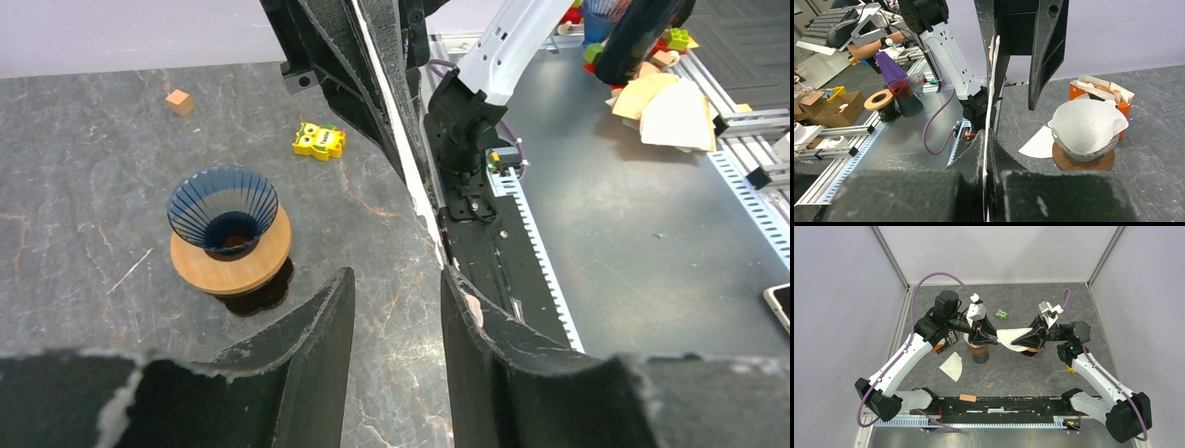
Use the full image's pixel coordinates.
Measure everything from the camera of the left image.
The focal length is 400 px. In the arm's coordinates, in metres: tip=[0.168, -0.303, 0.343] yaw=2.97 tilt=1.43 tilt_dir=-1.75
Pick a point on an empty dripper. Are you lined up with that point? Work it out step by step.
Empty dripper: pixel (224, 211)
Spot straight below the gripper: (389, 403)
Error right in the picture ≈ -0.176 m
Error up in the picture ≈ 0.171 m
Picture right, in the arm's axes = (cos(yaw), sin(yaw)) = (cos(2.97), sin(2.97)) = (-0.985, 0.171)
Picture up, in the arm's axes = (-sin(yaw), cos(yaw)) = (-0.171, -0.985)
Move = error right × picture right + error up × picture up = -0.176 × (-0.985, 0.171) + 0.171 × (-0.171, -0.985) = (0.144, -0.199) m
Target = tip + move = (0.168, -0.303) + (0.144, -0.199) = (0.312, -0.502) m
Length of the move = √(0.144² + (-0.199)²) = 0.246 m
Lined up (within 0.02 m)? 0.246 ≥ 0.02, so no
